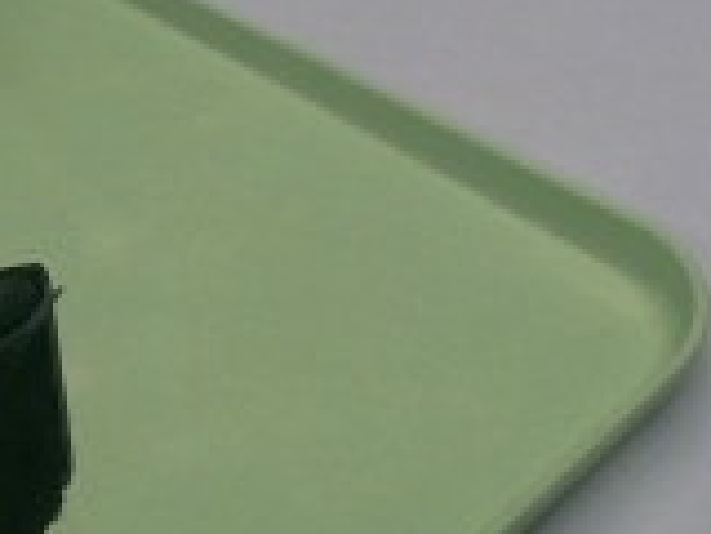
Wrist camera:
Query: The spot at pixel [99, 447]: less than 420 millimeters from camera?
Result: yes
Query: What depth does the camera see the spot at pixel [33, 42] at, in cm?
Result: 37.0 centimeters
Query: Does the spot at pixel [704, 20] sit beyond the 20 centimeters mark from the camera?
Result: yes
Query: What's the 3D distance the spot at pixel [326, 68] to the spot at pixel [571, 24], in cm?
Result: 9.7 centimeters
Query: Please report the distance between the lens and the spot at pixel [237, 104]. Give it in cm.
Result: 31.5 centimeters
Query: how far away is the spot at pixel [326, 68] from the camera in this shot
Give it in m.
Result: 0.303 meters
